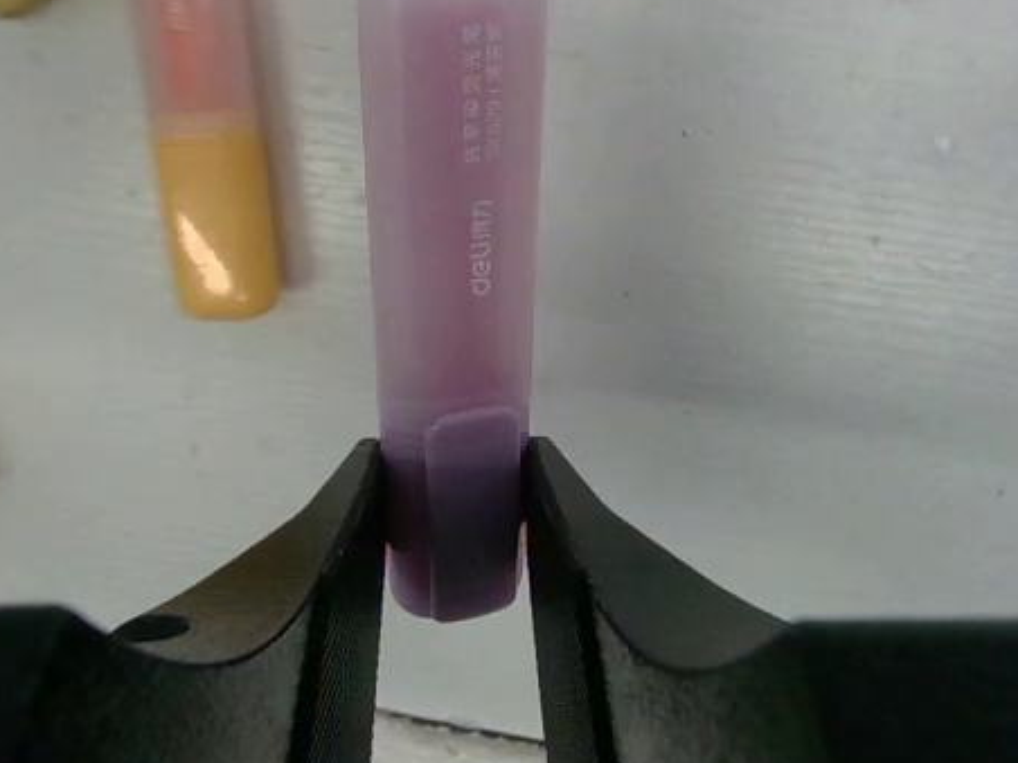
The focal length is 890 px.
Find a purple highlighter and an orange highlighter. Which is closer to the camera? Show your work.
Purple highlighter: pixel (453, 122), depth ~ 10.8 cm
Orange highlighter: pixel (194, 75), depth ~ 18.0 cm
Depths: 10.8 < 18.0
Answer: purple highlighter
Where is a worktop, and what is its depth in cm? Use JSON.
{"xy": [852, 122], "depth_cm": 17.6}
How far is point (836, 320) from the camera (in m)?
0.19
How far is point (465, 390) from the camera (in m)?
0.13
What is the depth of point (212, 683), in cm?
4.6
